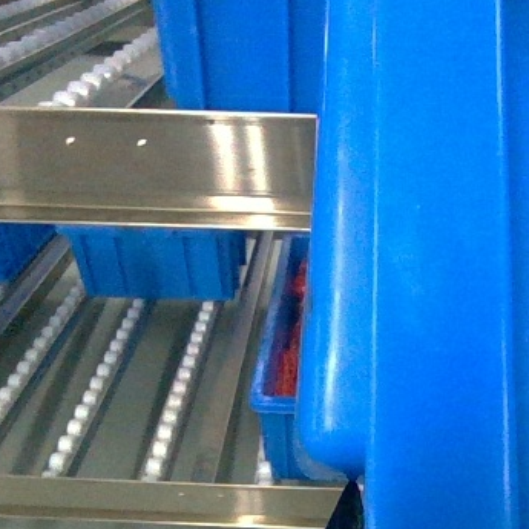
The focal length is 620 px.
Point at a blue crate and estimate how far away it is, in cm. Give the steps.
Pixel: (126, 262)
Opposite edges: (77, 261), (238, 267)
Size in pixels = sqrt((238 - 77)^2 + (267 - 261)^2) = 161 px
Real size: about 31.9 cm
Distance from the camera = focal length * real size / size in pixels = 620 * 31.9 / 161 = 122.8 cm
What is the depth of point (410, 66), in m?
0.07
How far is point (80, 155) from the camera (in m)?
0.49
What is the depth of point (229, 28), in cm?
43.0
